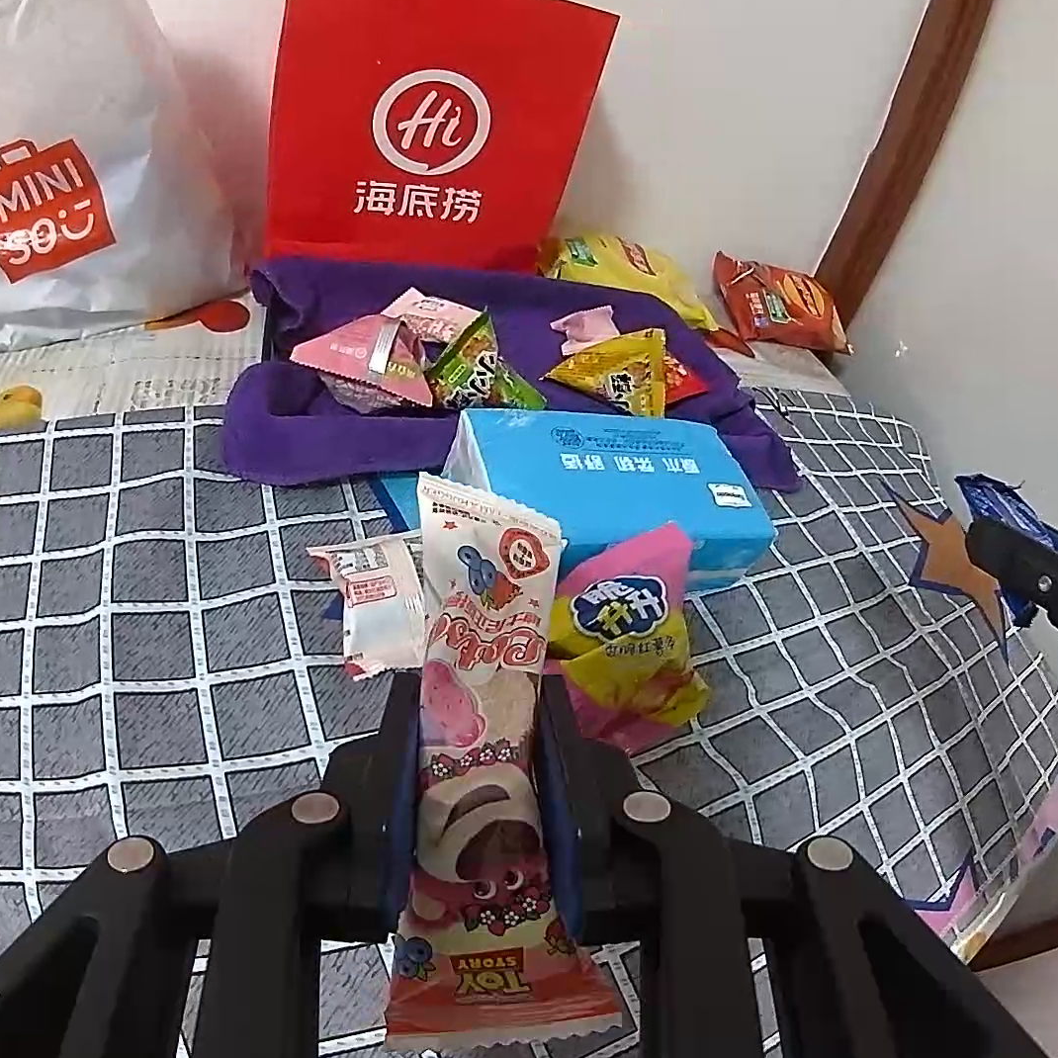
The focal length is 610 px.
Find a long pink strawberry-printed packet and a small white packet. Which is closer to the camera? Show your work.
Long pink strawberry-printed packet: pixel (484, 690), depth: about 10.7 cm
Small white packet: pixel (376, 603), depth: about 25.2 cm
Compare the depths: 10.7 < 25.2
Closer to the camera: long pink strawberry-printed packet
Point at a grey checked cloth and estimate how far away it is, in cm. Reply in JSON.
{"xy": [44, 642], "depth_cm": 21.9}
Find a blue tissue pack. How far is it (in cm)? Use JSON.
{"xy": [616, 484], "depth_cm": 27.7}
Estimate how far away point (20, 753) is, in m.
0.185
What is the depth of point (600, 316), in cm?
46.3
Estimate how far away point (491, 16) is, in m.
0.296
